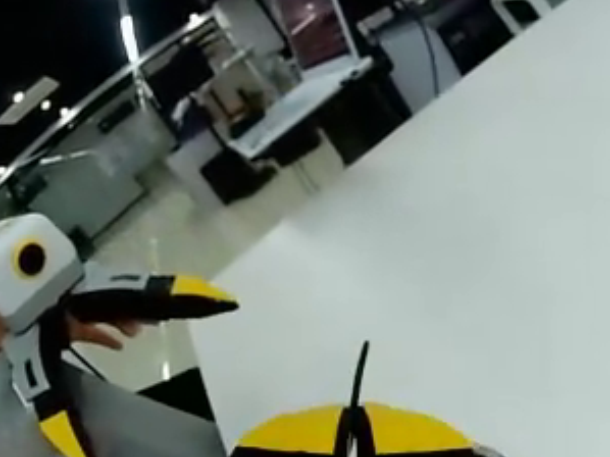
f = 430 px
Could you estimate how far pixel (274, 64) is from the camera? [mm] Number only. 4738
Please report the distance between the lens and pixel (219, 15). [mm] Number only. 4580
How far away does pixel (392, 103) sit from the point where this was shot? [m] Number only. 0.835
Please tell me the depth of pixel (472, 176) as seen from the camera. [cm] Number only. 42.3
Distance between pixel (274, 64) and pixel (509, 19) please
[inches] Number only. 135.4
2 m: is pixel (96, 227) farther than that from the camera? Yes.
